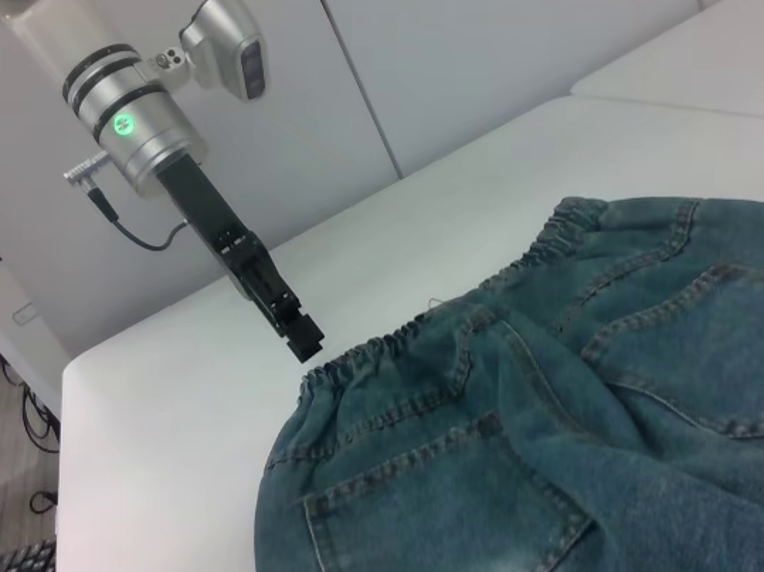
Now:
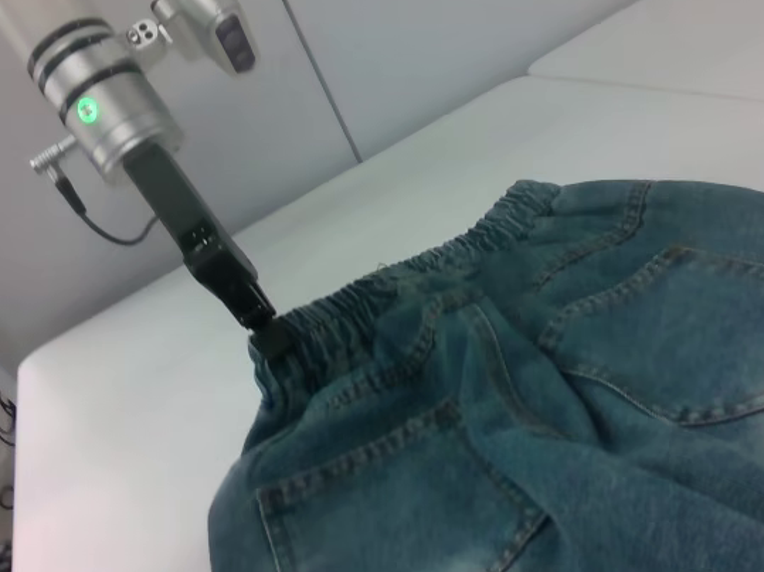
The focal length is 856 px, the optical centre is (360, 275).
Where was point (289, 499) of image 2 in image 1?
[334, 503]
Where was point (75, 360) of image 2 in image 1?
[118, 363]
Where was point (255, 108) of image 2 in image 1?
[301, 122]
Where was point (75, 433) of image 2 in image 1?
[118, 433]
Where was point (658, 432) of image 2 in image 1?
[705, 442]
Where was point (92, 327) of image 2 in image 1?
[135, 332]
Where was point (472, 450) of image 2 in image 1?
[516, 457]
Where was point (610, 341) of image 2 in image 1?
[655, 355]
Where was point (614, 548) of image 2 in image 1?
[661, 552]
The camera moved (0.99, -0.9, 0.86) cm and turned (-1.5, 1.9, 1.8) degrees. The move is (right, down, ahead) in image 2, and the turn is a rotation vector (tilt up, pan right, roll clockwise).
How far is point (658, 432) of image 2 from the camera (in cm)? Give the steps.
In image 1: (705, 442)
Lens distortion: small
Corrected for the turn = (705, 442) rotated by (1.5, -1.9, -1.8) degrees = (676, 407)
Shift in y = 407 - 432 = -25 px
Pixels from centre = 407 - 275 = 132 px
Depth = (focal length · move down - pixels from centre · move ahead) / shift = (856 · (-0.9) - 132 · 0.86) / (-25) = (-770.4 - 113.52) / (-25) = -883.92 / (-25) = 35.4 cm
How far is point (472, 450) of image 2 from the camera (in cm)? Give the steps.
In image 1: (516, 457)
Lens distortion: small
Corrected for the turn = (516, 457) rotated by (1.5, -1.9, -1.8) degrees = (491, 428)
Shift in y = 428 - 450 = -22 px
Pixels from centre = 428 - 275 = 153 px
Depth = (focal length · move down - pixels from centre · move ahead) / shift = (856 · (-0.9) - 153 · 0.86) / (-22) = (-770.4 - 131.58) / (-22) = -901.98 / (-22) = 41.0 cm
